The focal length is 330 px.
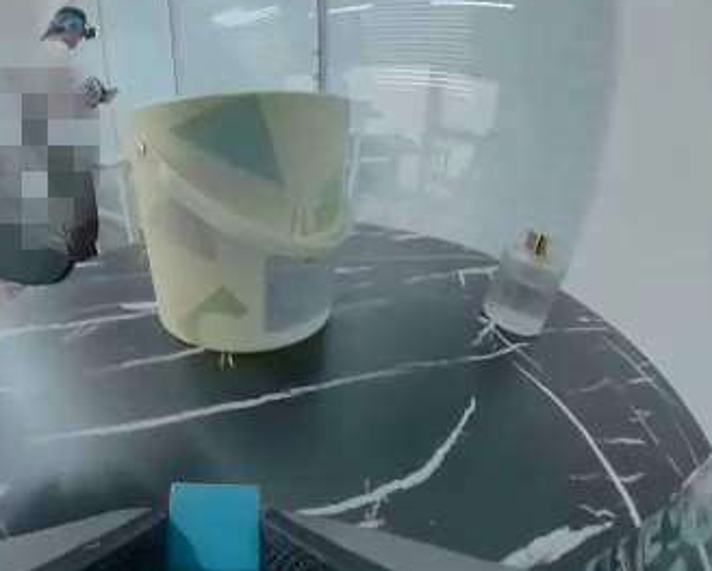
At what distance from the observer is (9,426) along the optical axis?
12.7 centimetres

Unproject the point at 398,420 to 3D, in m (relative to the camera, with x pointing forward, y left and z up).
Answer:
(0.221, -0.033, -0.089)

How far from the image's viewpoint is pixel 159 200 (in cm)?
20.0

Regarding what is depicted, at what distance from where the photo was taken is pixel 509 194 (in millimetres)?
1215

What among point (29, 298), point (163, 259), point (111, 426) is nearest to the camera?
point (111, 426)

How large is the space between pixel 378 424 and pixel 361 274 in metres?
0.234

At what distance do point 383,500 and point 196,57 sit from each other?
2.243 meters

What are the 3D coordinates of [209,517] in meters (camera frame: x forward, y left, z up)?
(0.083, 0.043, -0.077)

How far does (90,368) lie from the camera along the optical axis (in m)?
0.198

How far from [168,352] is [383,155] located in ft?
4.376

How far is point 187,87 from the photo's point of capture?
1.740 m

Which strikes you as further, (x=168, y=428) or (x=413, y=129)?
(x=413, y=129)

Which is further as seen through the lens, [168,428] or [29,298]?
[29,298]

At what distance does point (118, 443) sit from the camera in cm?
14.9

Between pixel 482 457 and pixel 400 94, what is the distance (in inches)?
53.52

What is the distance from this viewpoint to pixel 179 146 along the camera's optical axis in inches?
7.08

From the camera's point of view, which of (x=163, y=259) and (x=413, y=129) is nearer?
(x=163, y=259)

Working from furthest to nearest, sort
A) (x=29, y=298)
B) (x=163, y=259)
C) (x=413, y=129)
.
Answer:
(x=413, y=129) → (x=29, y=298) → (x=163, y=259)

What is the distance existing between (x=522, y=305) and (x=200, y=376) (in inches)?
12.53

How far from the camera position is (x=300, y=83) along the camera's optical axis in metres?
1.437

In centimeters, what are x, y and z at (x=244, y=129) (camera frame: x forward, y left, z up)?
(18.3, 5.9, 9.5)

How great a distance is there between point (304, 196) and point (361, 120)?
1320 mm

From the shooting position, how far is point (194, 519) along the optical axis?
0.080m
